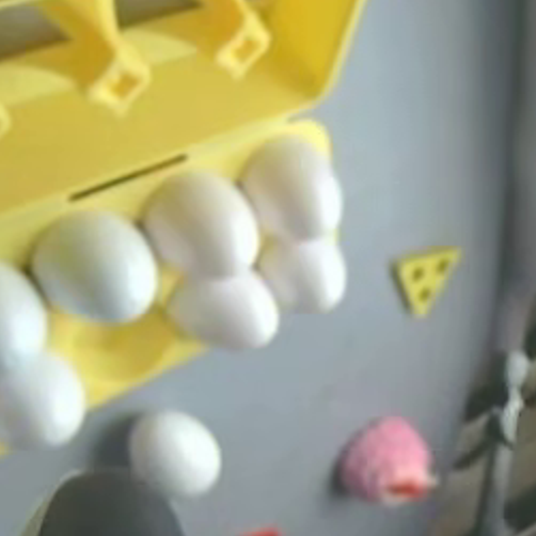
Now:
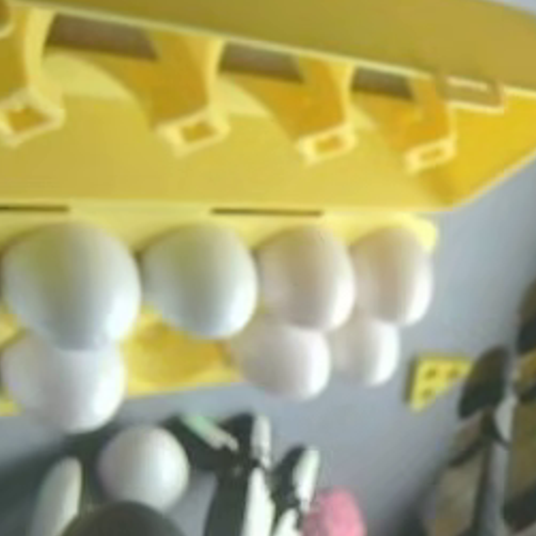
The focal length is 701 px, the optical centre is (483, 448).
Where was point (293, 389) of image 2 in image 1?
[246, 341]
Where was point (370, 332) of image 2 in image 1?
[302, 256]
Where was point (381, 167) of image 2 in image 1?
[216, 84]
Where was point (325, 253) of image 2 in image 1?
[205, 196]
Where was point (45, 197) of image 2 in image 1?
out of view
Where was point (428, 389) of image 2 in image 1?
[423, 290]
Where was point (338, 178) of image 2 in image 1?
[185, 114]
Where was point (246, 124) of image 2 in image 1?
[65, 100]
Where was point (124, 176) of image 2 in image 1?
out of view
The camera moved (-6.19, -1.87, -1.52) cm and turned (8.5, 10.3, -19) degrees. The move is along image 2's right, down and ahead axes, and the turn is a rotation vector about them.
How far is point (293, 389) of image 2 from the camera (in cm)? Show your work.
In image 1: (246, 341)
Lens distortion: small
Without the rotation = (246, 341) rotated by (-8.5, -10.3, 19) degrees = (139, 344)
Shift in x = 139 - 293 = -154 px
Pixels from centre = 139 - 483 = -344 px
Depth = (focal length × move right - pixels from centre × move ahead) / shift = (701 × (-6.19) - (-344) × (-1.52)) / (-154) = (-4339.19 - 522.88) / (-154) = -4862.07 / (-154) = 31.6 cm
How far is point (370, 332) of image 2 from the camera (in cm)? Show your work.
In image 1: (302, 256)
Lens distortion: small
Without the rotation = (302, 256) rotated by (-8.5, -10.3, 19) degrees = (230, 285)
Shift in x = 230 - 370 = -140 px
Pixels from centre = 230 - 483 = -253 px
Depth = (focal length × move right - pixels from centre × move ahead) / shift = (701 × (-6.19) - (-253) × (-1.52)) / (-140) = (-4339.19 - 384.56) / (-140) = -4723.75 / (-140) = 33.7 cm
